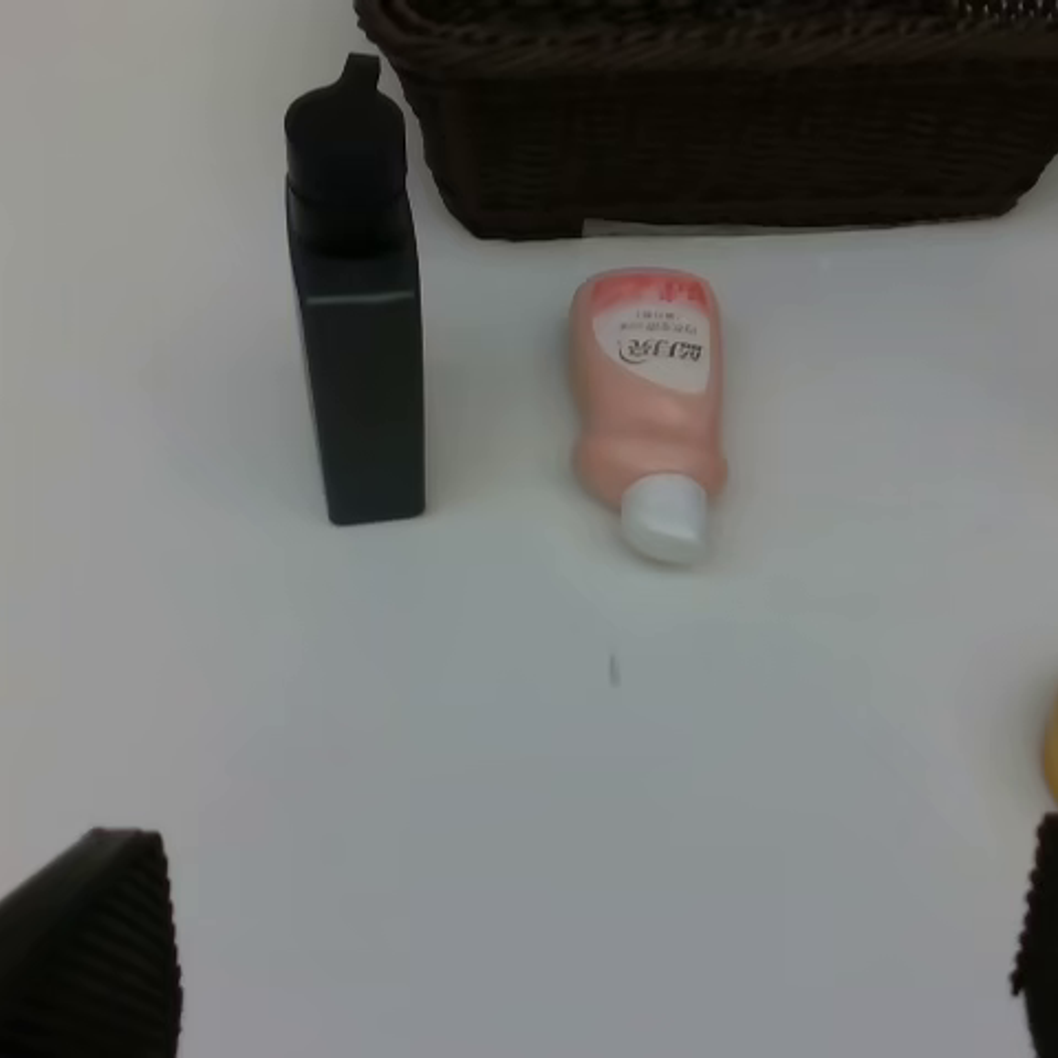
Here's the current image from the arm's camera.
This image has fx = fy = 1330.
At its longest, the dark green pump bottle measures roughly 14.1 cm.
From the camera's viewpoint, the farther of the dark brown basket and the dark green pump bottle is the dark brown basket.
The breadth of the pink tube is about 4.8 cm.
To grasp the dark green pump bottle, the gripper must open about 3.4 cm.
